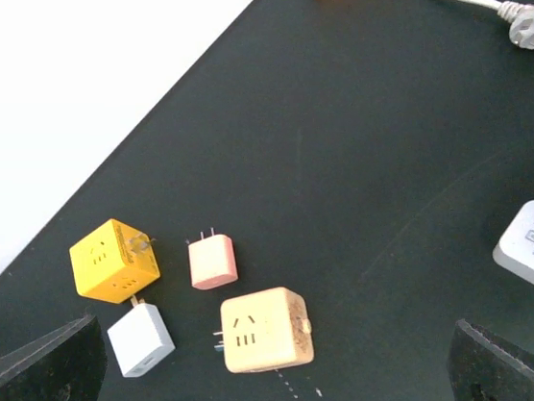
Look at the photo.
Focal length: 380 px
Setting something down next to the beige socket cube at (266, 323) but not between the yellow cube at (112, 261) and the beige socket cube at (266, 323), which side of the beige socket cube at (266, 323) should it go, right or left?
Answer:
right
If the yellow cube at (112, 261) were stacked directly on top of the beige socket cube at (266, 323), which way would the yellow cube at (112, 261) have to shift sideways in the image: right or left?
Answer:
right
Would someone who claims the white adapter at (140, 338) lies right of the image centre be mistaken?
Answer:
yes
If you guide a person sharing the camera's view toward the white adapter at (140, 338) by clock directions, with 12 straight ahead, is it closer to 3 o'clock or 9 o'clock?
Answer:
9 o'clock
